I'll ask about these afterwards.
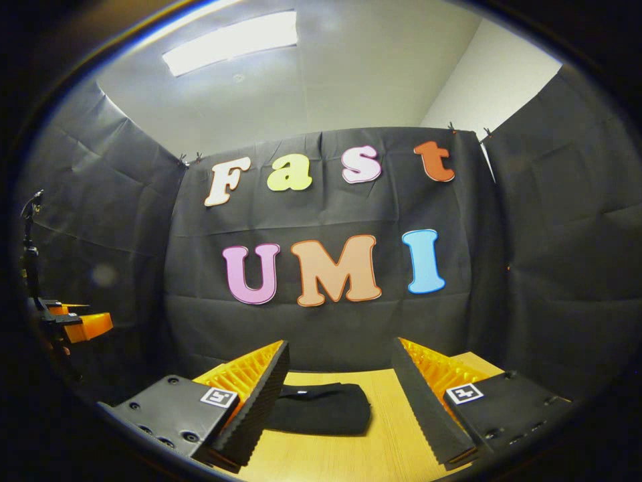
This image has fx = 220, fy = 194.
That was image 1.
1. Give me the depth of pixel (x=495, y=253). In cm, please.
79.2
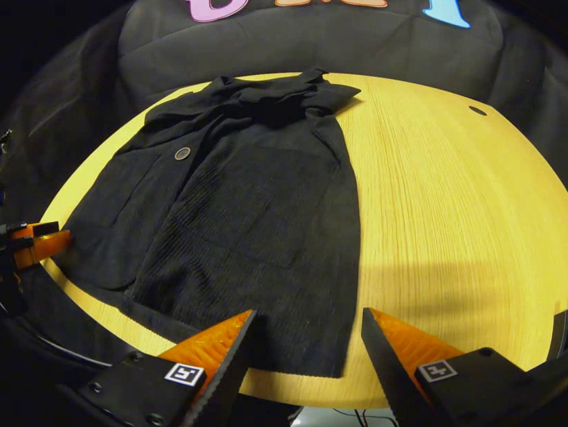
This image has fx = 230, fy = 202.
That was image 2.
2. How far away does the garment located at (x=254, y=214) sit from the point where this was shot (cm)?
19.5
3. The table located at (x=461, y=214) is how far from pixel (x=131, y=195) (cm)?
36.8
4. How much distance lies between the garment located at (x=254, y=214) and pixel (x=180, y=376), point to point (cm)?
15.4
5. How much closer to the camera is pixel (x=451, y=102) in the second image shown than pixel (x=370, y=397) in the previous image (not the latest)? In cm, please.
7.6
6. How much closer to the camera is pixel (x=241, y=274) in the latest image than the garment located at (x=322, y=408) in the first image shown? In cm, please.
27.2
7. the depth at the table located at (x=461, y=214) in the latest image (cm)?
17.6
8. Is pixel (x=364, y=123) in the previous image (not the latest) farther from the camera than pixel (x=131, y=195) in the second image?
Yes.
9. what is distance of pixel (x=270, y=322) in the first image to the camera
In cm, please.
86.5
